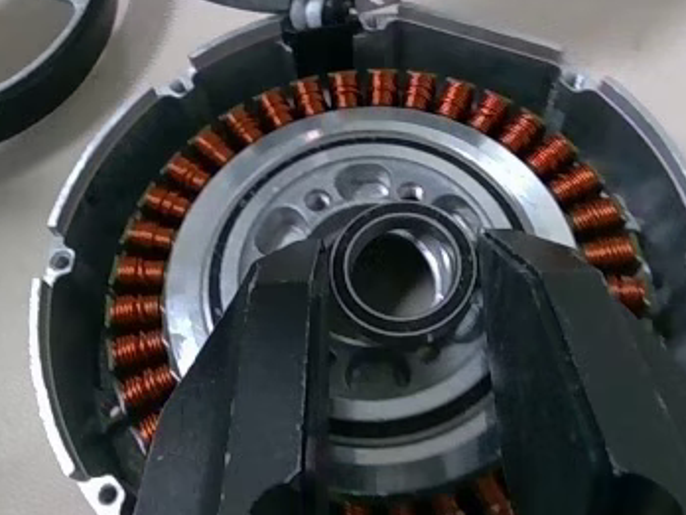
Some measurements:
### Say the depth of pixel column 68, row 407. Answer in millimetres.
about 104 mm

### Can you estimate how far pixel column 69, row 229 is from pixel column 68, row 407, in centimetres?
about 2.6 cm

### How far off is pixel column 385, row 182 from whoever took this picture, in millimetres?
about 118 mm

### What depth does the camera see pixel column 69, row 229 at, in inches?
about 4.5 in

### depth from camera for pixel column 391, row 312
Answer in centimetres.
about 10.5 cm

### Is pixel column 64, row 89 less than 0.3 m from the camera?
yes

